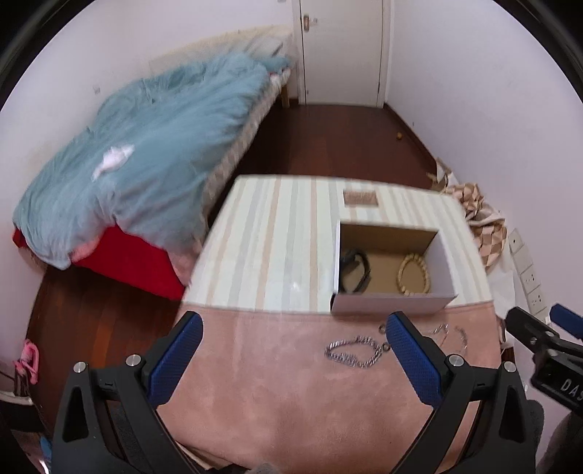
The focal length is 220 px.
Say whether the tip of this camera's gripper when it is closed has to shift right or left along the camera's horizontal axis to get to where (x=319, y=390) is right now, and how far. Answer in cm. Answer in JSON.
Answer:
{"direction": "right", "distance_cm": 3.6}

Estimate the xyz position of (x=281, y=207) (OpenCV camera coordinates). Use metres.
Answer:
(-0.024, -0.083, 0.461)

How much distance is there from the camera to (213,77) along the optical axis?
1.096m

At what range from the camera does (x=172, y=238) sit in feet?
1.329

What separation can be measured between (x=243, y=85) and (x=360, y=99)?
178.9cm

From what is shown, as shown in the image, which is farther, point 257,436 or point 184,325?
point 257,436

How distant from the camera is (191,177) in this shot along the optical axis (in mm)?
422

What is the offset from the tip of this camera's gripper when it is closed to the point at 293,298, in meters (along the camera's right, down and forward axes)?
(0.001, 0.044, 0.210)

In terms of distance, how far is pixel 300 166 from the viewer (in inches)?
51.63

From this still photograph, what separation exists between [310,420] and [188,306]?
0.260m

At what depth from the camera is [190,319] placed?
0.095m

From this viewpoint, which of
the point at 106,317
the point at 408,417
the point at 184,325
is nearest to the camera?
the point at 184,325

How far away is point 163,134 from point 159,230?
24.9cm

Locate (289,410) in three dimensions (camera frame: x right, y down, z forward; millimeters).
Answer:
(-4, 216, 240)

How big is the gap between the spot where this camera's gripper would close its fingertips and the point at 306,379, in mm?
199

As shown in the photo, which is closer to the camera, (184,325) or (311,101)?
(184,325)

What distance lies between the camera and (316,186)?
19.46 inches

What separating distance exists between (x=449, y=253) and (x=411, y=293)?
144mm

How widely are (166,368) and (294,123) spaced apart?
2.005m

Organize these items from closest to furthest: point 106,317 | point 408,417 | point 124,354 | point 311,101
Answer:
point 408,417
point 124,354
point 106,317
point 311,101

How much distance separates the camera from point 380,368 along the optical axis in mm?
265

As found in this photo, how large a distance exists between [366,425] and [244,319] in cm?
23.9

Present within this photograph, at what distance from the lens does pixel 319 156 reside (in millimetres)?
1374

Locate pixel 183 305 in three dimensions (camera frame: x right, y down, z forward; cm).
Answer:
(-18.6, 9.9, 34.0)

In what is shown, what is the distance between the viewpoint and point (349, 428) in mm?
217

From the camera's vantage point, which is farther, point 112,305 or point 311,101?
point 311,101

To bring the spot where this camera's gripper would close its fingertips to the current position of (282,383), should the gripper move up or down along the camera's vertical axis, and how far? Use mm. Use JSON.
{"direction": "down", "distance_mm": 151}
